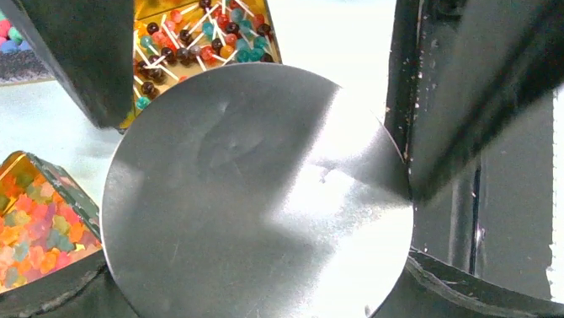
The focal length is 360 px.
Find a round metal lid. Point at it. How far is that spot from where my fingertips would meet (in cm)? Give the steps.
Where the fingertips would meet: at (260, 227), depth ≈ 14.9 cm
Round metal lid: at (258, 210), depth ≈ 9.4 cm
Ahead = object depth − fingertip depth = 9.4 − 14.9 = -5.5 cm
Right of the fingertips ≈ 0.0 cm
Down from the fingertips ≈ -1.1 cm
Total distance = √(ahead² + right² + down²) = √((-5.5)² + 0.0² + (-1.1)²) = 5.6 cm
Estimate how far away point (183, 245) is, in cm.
9.1
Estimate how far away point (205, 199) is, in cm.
9.5
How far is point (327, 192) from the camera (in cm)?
9.6
